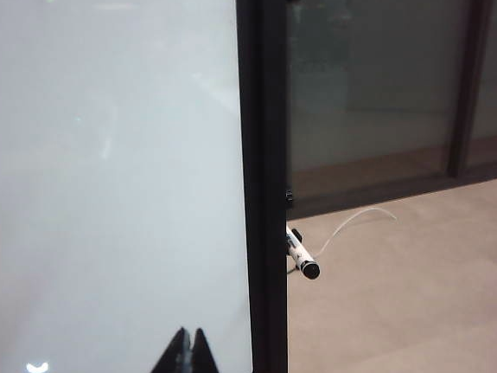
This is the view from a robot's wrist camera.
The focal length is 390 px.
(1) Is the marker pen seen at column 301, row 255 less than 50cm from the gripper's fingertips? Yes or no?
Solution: Yes.
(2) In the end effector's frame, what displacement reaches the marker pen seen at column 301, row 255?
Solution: 7.2cm right, 16.5cm down, 21.2cm forward.
